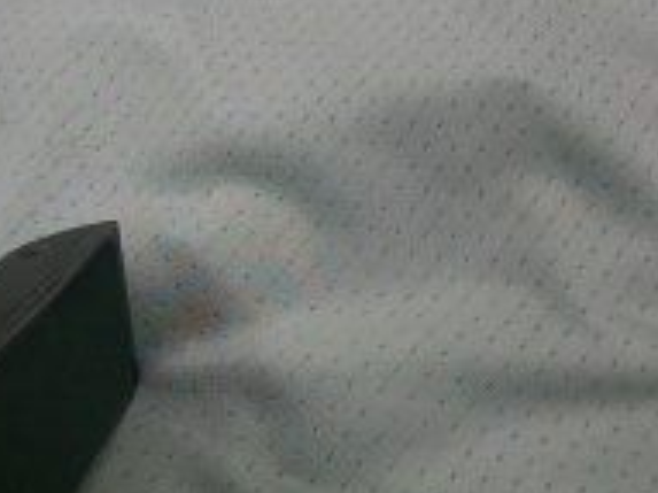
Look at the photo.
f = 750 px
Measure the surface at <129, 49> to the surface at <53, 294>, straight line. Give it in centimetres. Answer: roughly 5.5 centimetres
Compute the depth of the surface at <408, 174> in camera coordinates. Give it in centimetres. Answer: roughly 10.2 centimetres
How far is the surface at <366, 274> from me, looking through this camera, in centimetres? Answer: roughly 9.9 centimetres
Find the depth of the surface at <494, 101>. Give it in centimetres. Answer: roughly 10.4 centimetres
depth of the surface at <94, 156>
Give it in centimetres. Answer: roughly 10.8 centimetres
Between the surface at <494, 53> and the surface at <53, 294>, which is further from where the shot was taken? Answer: the surface at <494, 53>
